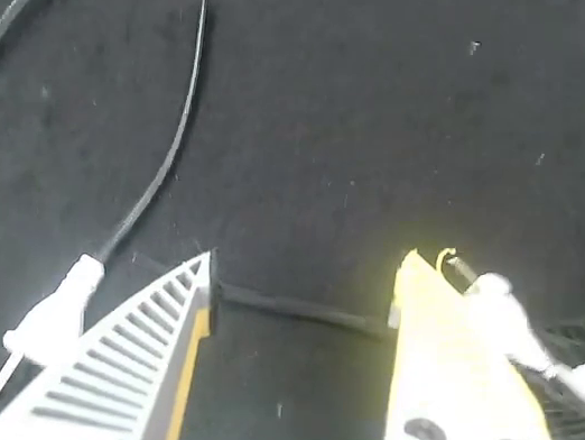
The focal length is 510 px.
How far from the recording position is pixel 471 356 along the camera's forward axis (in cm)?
8.9

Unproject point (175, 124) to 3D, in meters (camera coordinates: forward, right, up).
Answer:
(0.217, -0.051, 0.042)

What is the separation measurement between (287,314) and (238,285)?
0.072 ft

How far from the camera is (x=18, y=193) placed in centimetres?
19.6

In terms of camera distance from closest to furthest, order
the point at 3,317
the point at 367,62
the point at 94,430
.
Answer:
the point at 94,430, the point at 3,317, the point at 367,62

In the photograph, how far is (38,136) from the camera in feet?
0.68

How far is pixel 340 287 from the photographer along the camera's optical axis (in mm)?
205

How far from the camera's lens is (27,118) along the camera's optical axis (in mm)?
207

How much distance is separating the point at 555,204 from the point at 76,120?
21.3cm

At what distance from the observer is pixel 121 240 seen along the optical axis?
19.6cm

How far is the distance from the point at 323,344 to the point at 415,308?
0.321ft

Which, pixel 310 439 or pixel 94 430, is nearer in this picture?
pixel 94 430

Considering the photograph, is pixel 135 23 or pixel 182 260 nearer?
pixel 182 260

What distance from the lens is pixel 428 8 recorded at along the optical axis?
26.4 cm

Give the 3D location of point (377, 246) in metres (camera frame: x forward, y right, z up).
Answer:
(0.215, 0.035, -0.011)

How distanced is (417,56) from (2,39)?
0.636ft

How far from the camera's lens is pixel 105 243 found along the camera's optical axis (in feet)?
0.64
